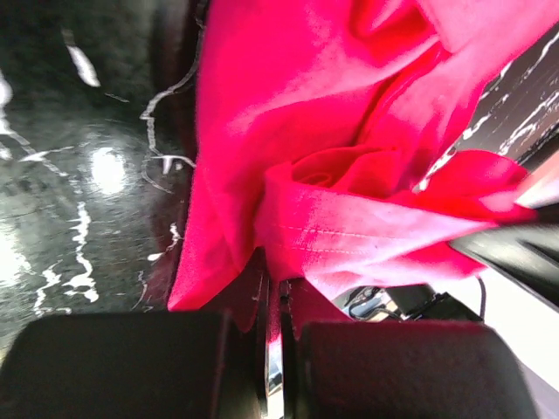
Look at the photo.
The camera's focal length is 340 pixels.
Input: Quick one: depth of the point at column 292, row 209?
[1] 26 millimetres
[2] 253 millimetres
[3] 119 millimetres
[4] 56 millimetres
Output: [3] 119 millimetres
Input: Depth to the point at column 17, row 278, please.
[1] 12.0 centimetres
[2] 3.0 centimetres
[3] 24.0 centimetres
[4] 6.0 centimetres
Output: [1] 12.0 centimetres
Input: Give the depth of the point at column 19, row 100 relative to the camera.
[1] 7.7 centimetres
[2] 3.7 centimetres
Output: [1] 7.7 centimetres
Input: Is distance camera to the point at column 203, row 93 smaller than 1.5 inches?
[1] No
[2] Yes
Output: [1] No
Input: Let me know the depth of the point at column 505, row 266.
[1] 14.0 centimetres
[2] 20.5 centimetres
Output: [2] 20.5 centimetres
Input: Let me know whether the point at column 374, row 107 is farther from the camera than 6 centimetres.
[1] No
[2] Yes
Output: [2] Yes
